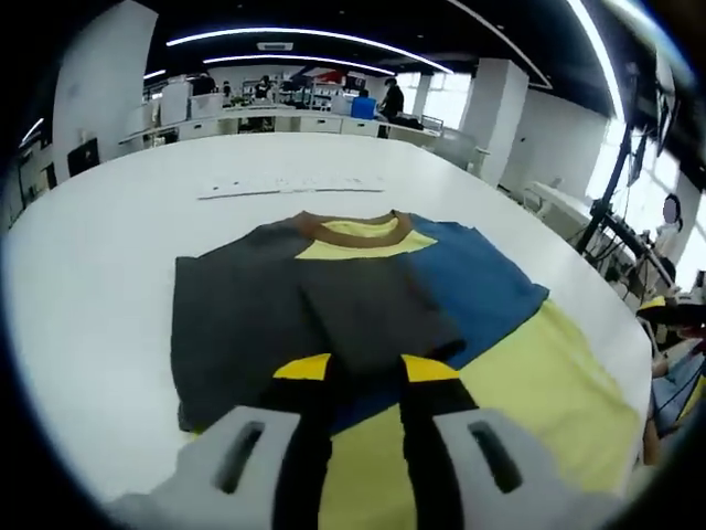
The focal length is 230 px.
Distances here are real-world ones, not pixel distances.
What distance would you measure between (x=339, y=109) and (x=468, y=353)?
2.843m

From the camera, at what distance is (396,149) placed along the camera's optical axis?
0.734 metres

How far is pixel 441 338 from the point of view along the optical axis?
0.487 feet

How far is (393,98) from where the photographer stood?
3664 mm

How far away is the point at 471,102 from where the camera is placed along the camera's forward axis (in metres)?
3.317

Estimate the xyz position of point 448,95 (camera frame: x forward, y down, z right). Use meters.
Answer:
(4.424, -4.060, 2.098)

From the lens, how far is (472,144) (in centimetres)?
227.5

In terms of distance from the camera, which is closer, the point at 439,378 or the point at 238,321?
the point at 439,378

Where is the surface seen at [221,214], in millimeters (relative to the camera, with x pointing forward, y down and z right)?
(232, -53, -167)

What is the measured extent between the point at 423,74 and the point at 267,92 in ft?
13.789

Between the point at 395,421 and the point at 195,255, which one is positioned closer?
the point at 395,421

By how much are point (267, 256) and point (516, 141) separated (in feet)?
17.709

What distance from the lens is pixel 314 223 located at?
23.5 centimetres

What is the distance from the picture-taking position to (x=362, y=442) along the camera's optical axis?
0.088m

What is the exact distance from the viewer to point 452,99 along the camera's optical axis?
171.38 inches

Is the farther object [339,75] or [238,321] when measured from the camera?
[339,75]

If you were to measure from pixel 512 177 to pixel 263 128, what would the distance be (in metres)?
5.171
